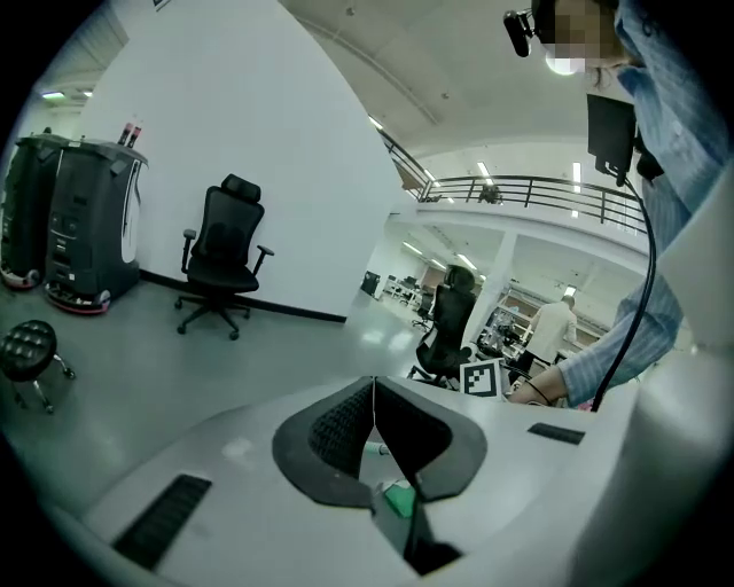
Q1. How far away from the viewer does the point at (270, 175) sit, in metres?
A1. 1.28 m

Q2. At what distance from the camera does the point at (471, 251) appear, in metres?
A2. 4.88 m

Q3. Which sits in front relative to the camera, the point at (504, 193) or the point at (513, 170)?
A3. the point at (504, 193)

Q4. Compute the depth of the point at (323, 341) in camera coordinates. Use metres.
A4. 1.73 m

